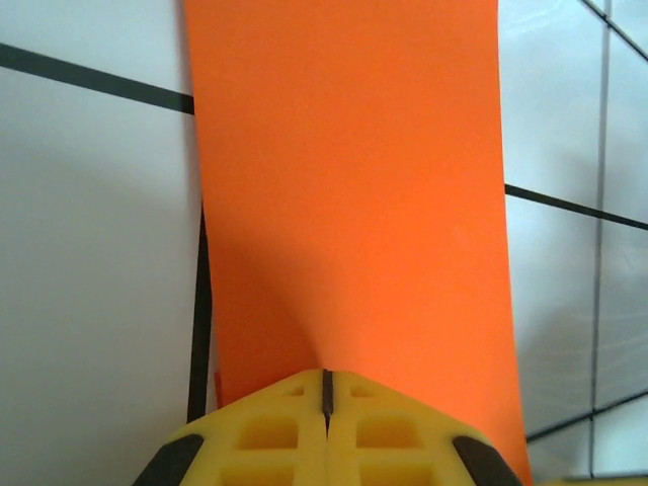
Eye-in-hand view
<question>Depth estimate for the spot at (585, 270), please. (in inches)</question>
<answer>7.6 in</answer>
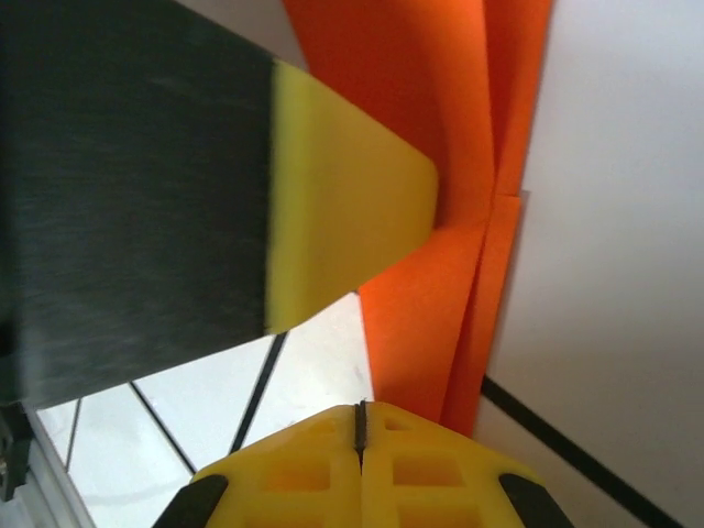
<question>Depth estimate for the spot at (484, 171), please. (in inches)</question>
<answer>3.2 in</answer>
